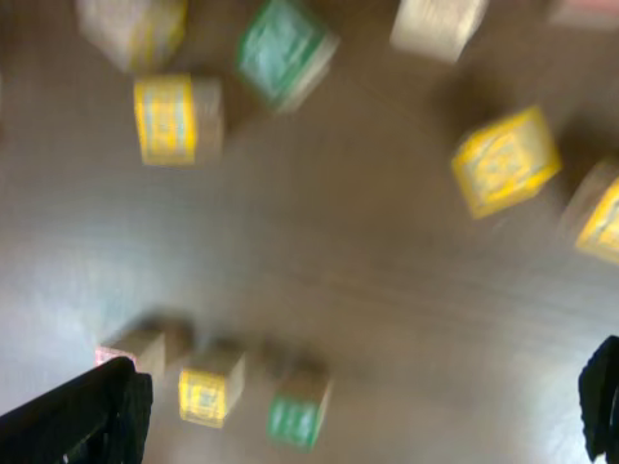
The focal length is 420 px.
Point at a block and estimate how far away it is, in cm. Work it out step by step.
Pixel: (507, 160)
Edge pixels: (457, 182), (553, 144)
Span in pixels = √((553 - 457)² + (182 - 144)²) = 103 px
Physical span ≈ 4.9 cm
Distance = focal length · physical span / span in pixels = 420 · 4.9 / 103 = 20.0 cm
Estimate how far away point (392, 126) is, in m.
0.22
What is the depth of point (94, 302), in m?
0.29
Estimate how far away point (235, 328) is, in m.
0.28
